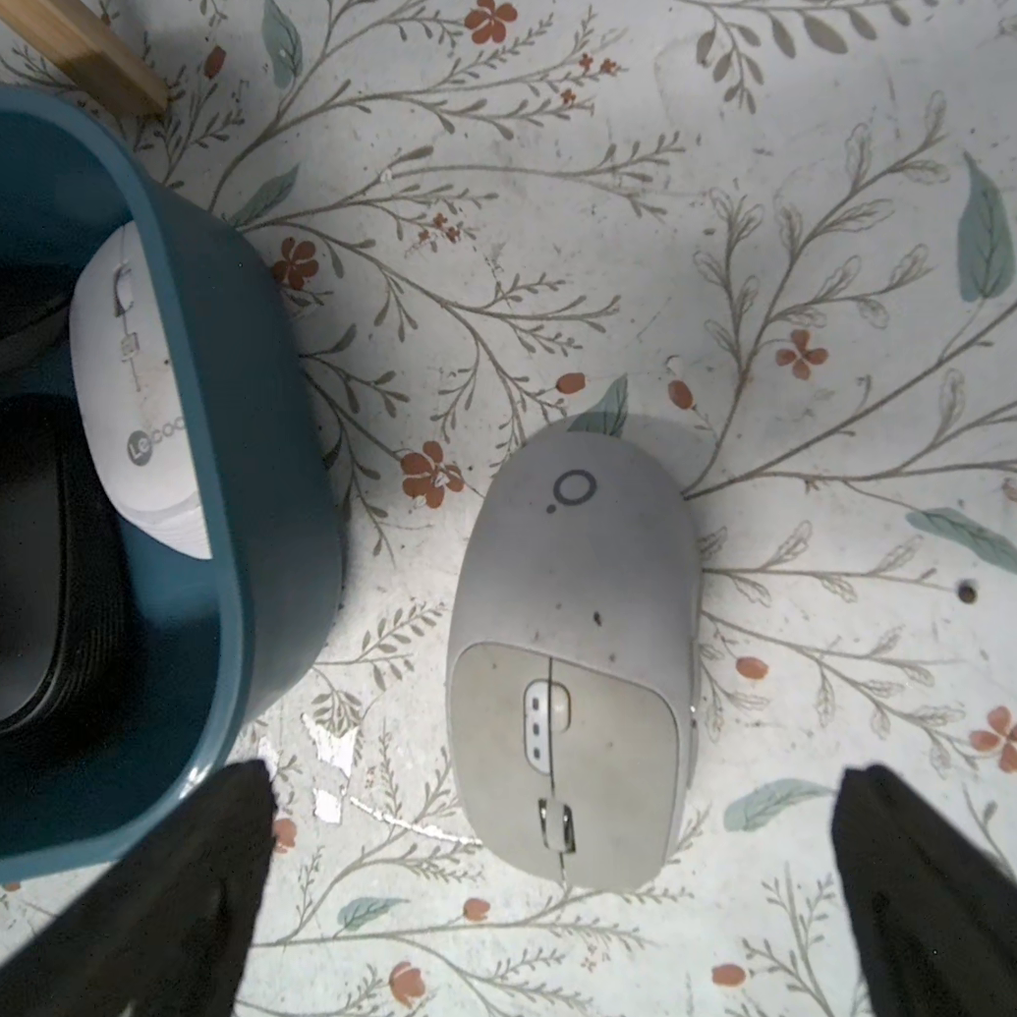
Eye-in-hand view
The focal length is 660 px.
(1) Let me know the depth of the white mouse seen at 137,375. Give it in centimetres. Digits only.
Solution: 18.1
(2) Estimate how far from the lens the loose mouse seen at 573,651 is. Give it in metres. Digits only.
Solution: 0.150
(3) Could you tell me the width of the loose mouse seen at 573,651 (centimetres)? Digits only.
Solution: 6.0
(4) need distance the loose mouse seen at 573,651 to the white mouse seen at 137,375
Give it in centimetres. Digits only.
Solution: 13.7
